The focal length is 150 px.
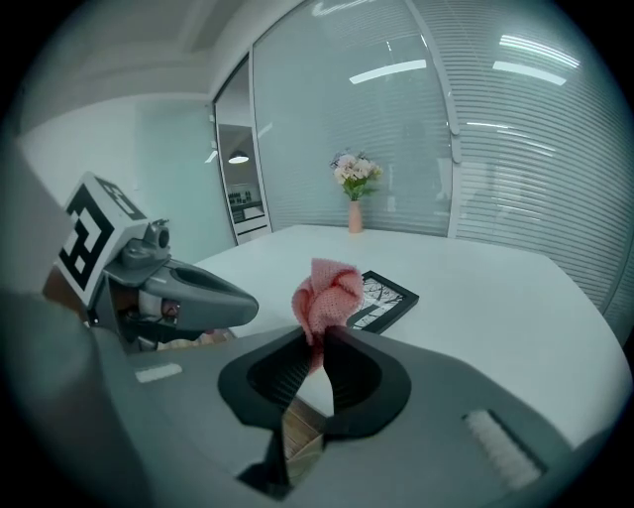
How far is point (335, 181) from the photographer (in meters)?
0.656

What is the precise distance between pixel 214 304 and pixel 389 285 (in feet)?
0.848

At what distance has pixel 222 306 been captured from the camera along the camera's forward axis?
10.5cm

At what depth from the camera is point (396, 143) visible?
441mm

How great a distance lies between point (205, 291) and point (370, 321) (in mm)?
198

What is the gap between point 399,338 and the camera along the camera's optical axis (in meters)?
0.165

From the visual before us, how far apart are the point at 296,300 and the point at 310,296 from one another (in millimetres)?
11

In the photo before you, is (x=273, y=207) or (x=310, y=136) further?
(x=273, y=207)

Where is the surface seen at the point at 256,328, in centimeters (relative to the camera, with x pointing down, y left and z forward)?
(12.3, 9.8, 21.0)

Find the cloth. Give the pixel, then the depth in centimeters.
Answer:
(326, 295), 10.4 centimeters

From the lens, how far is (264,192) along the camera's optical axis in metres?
1.021

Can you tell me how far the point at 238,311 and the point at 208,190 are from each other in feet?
6.251

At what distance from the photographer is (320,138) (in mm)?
614

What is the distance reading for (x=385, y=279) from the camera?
10.54 inches

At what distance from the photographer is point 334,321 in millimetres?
100

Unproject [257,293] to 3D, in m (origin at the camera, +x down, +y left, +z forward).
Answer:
(0.089, 0.129, 0.294)

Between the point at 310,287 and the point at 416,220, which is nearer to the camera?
the point at 310,287
